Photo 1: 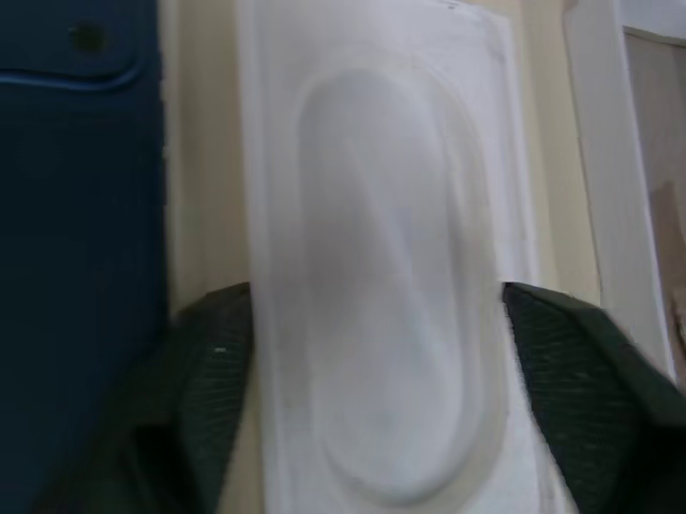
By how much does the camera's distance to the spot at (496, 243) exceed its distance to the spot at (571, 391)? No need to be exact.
6 cm
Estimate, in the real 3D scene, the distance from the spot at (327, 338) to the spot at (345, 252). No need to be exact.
2 cm
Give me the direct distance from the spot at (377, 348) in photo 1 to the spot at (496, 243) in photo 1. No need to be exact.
5 cm
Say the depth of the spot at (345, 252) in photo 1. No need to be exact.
11 cm
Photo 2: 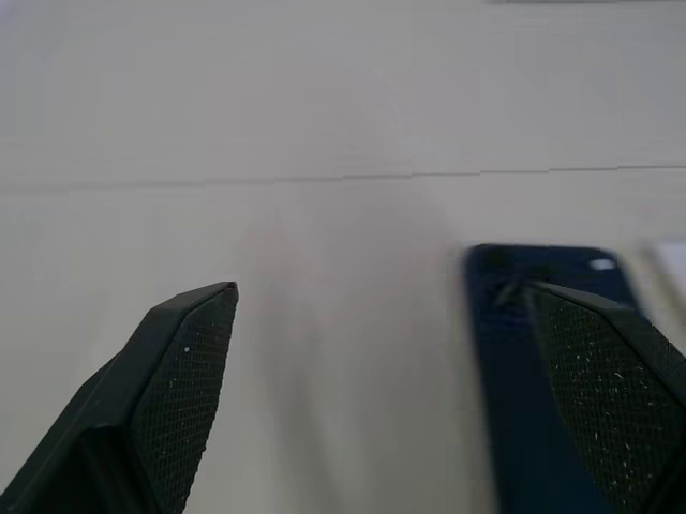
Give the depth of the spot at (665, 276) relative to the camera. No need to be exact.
20 cm
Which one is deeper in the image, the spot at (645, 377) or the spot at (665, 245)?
the spot at (665, 245)
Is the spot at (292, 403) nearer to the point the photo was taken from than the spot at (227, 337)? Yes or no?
no
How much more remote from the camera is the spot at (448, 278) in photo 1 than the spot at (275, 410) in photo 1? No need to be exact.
3 cm
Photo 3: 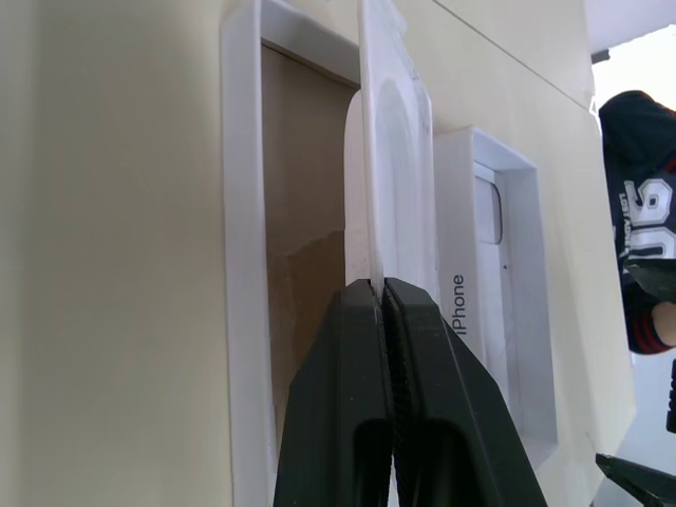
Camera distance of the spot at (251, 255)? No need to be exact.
12 cm
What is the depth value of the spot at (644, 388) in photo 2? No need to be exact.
6 cm
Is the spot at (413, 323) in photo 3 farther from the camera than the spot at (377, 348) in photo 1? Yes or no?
no
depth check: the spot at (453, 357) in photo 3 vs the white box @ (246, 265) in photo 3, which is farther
the white box @ (246, 265) in photo 3
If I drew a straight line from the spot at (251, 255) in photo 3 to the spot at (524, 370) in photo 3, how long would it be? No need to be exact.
25 cm
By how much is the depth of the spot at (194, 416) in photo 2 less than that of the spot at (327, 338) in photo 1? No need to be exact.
3 cm
